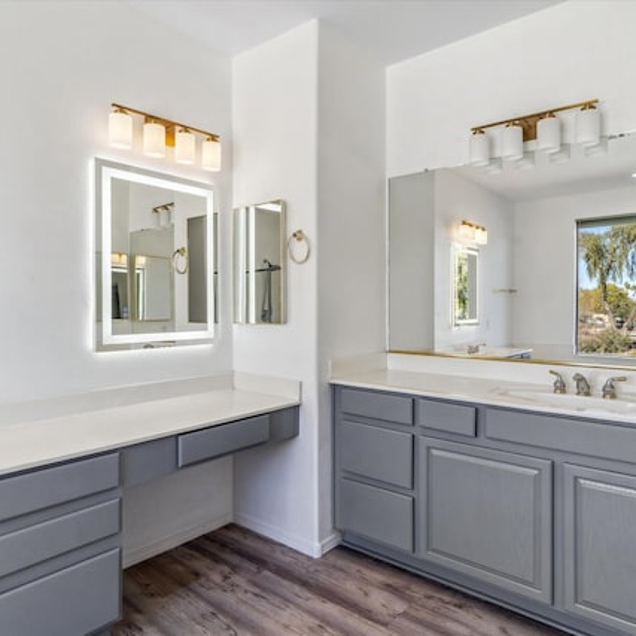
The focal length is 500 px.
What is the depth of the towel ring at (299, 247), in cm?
254.7
